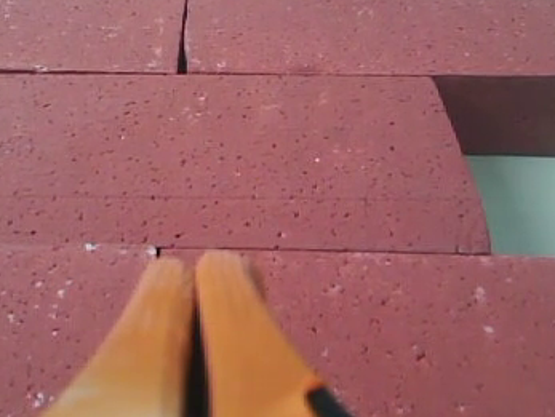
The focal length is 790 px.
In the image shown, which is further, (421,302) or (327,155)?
(327,155)

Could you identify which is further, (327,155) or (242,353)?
(327,155)

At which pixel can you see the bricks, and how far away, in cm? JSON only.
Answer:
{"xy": [175, 157], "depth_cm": 33.5}

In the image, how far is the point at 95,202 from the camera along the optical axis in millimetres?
312

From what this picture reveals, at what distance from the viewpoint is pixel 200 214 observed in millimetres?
309

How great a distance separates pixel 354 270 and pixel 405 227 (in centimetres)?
3.2

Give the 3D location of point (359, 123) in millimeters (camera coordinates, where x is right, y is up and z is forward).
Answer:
(37, 38, 357)

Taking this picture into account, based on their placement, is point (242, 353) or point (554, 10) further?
point (554, 10)

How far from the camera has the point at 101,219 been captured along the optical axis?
305 millimetres

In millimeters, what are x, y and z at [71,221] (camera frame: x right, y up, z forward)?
(-80, -5, 303)

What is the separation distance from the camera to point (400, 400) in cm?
25.5

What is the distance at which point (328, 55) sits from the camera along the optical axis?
1.313 ft

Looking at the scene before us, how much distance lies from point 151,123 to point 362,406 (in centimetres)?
16.0

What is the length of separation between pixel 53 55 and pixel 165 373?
1.098 ft

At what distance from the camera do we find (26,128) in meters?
0.345

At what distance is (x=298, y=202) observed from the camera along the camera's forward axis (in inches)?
12.48

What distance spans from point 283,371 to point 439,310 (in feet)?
0.659

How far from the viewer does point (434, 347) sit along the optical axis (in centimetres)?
27.0
